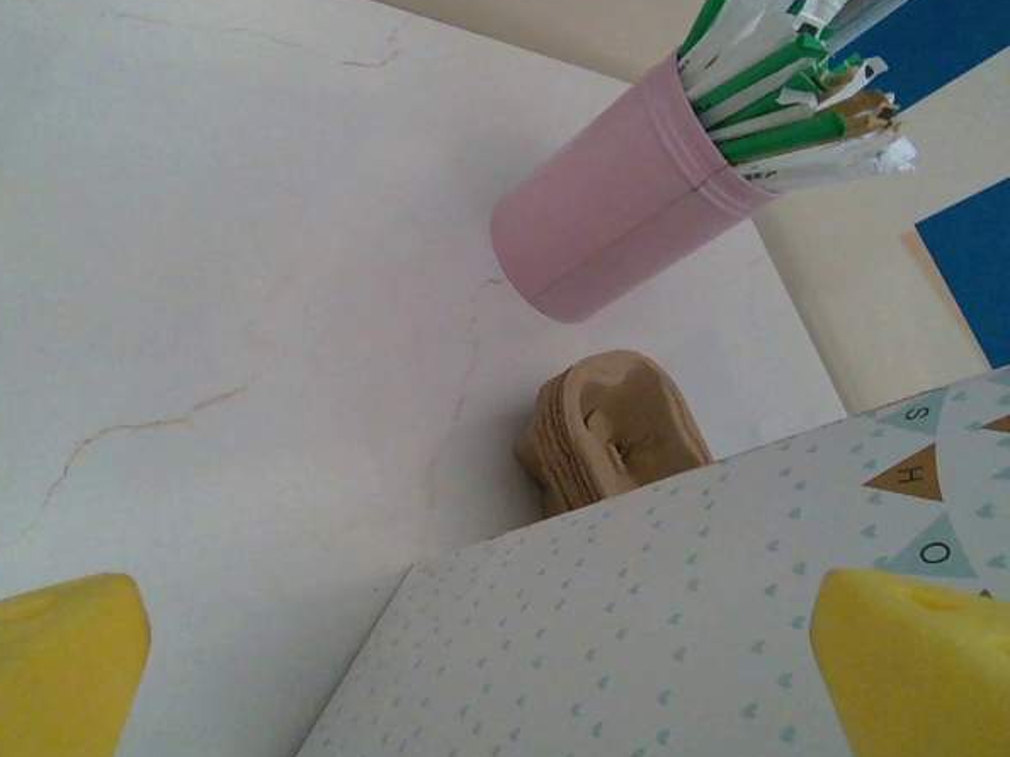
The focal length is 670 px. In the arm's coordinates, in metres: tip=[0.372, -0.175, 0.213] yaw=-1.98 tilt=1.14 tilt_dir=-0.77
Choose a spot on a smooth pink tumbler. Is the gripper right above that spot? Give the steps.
Smooth pink tumbler: pixel (641, 187)
Spot straight below the gripper: (131, 707)
Gap right in the image ≈ 0.175 m
Gap up in the image ≈ 0.255 m
Image right, in the arm's axes = (cos(yaw), sin(yaw)) = (cos(-1.98), sin(-1.98)) = (-0.398, -0.917)
Image up, in the arm's axes = (-sin(yaw), cos(yaw)) = (0.917, -0.398)
Move = gap right × image right + gap up × image up = 0.175 × (-0.398, -0.917) + 0.255 × (0.917, -0.398) = (0.164, -0.262) m
New position = tip + move = (0.372, -0.175) + (0.164, -0.262) = (0.536, -0.437) m
Length of the move = √(0.164² + (-0.262)²) = 0.309 m
Lined up (within 0.02 m)? 0.309 ≥ 0.02, so no
